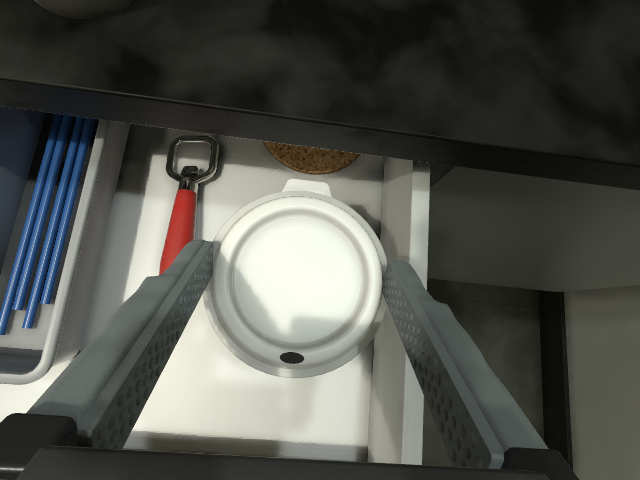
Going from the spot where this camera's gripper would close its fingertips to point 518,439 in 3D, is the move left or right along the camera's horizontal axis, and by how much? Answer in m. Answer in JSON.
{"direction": "right", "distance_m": 0.052}

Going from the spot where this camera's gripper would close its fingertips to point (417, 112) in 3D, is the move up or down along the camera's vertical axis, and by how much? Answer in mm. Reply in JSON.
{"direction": "up", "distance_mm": 75}

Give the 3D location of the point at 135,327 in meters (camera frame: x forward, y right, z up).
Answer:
(0.097, -0.050, -0.023)

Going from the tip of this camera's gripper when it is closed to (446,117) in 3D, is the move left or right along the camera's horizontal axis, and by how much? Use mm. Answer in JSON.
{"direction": "right", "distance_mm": 71}

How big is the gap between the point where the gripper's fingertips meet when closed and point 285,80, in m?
0.090

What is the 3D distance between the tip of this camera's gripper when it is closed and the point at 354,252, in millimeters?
27

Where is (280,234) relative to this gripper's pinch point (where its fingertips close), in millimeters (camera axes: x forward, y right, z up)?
(3, -10, 15)

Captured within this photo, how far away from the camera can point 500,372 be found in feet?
3.307

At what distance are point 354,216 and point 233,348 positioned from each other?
0.084 m

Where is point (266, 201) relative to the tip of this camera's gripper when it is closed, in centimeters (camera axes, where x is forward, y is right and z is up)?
(1.0, -1.7, 3.1)

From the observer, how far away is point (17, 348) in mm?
260

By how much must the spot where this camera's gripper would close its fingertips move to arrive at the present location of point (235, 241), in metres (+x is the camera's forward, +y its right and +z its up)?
(-0.005, -0.029, 0.012)

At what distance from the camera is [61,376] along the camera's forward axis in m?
0.079

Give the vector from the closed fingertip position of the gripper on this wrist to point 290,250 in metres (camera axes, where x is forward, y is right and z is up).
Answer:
(0.002, -0.005, 0.007)

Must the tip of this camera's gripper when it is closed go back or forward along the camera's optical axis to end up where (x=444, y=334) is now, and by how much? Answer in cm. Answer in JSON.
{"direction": "back", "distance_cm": 5.4}

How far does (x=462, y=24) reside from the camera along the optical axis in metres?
0.192

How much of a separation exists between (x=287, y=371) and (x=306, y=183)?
0.296ft

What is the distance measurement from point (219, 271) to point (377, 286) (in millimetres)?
71

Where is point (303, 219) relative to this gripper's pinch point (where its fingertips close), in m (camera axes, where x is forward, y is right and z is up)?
(0.005, 0.001, 0.022)

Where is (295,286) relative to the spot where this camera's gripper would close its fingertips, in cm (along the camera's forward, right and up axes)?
(-0.2, -0.2, -0.9)
